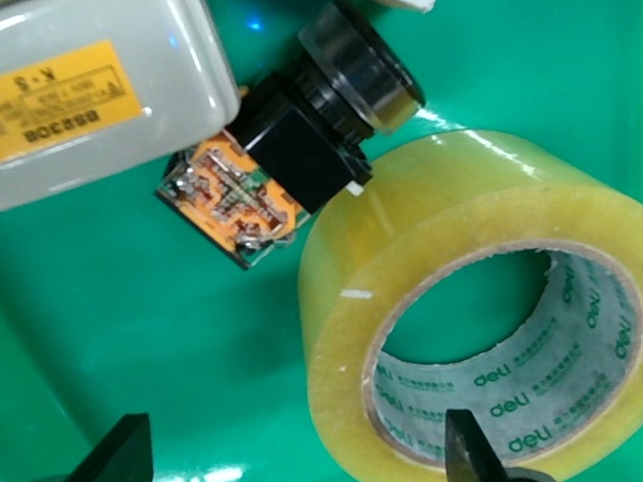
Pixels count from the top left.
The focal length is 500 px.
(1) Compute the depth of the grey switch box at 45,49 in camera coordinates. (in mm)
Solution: 86mm.
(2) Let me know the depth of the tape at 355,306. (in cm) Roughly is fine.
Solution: Depth: 12cm.
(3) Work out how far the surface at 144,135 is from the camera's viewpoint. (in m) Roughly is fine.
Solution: Looks like 0.10m.
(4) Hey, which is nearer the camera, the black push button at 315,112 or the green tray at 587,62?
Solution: The black push button, I think.
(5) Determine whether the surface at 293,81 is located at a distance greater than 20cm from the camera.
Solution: no
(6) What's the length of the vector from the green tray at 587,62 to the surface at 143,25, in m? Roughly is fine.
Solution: It comes to 0.13m.
